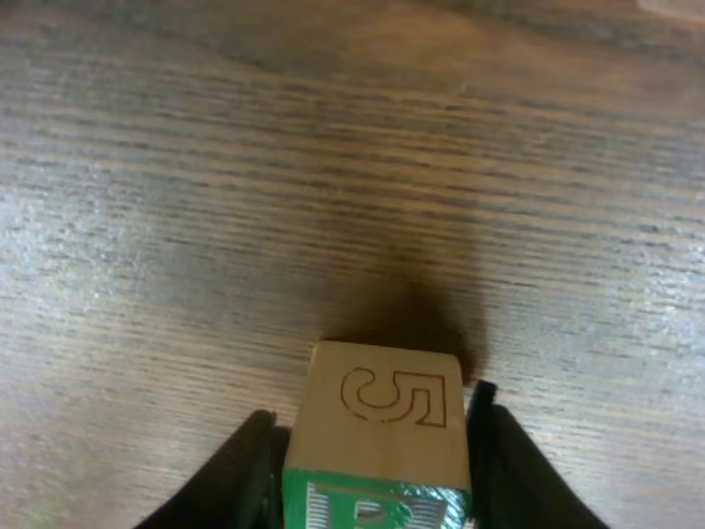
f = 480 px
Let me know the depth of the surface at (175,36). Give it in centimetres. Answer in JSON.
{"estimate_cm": 7.2}
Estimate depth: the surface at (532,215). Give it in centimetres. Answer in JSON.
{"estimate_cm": 8.1}
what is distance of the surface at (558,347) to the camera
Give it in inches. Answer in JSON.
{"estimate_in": 3.7}
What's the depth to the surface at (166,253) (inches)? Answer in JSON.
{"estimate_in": 3.7}
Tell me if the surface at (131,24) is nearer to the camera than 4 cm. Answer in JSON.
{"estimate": false}
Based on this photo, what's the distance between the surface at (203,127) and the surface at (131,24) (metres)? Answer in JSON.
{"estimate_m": 0.018}
